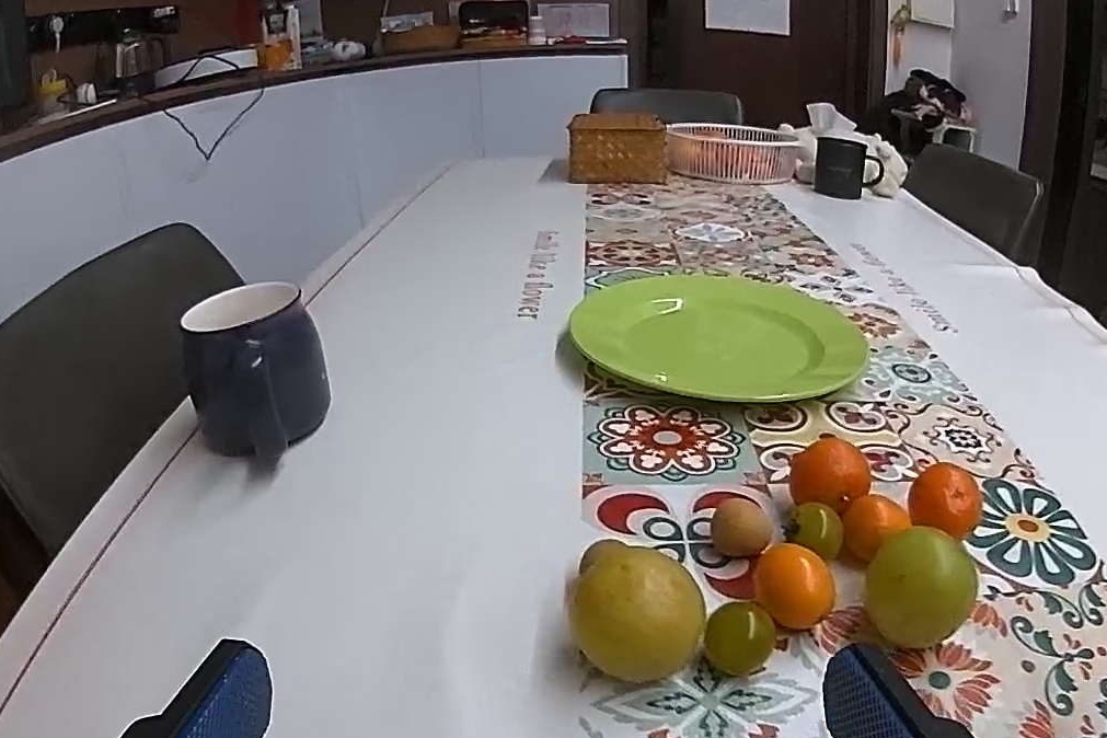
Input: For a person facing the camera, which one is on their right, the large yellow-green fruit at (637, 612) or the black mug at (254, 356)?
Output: the black mug
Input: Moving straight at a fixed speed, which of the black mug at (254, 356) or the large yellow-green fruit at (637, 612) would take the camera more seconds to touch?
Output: the black mug
